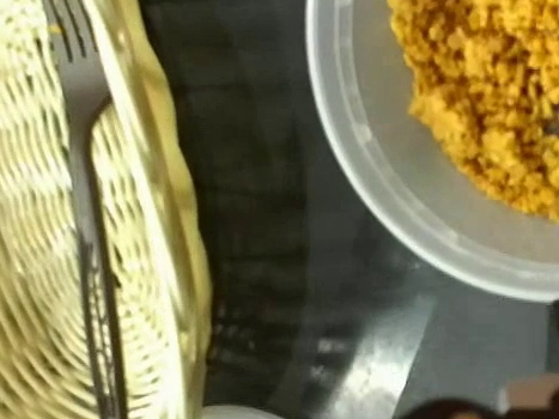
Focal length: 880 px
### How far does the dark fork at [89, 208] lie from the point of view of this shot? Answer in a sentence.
That's 11.5 in.

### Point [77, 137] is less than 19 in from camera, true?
Yes

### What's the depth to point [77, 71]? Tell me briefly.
Estimated at 12.0 in.

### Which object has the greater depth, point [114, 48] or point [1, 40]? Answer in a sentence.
Point [1, 40] is deeper.

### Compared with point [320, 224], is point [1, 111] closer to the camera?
No

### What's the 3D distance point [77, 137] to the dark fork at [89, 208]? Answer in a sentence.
I get 0.9 in.

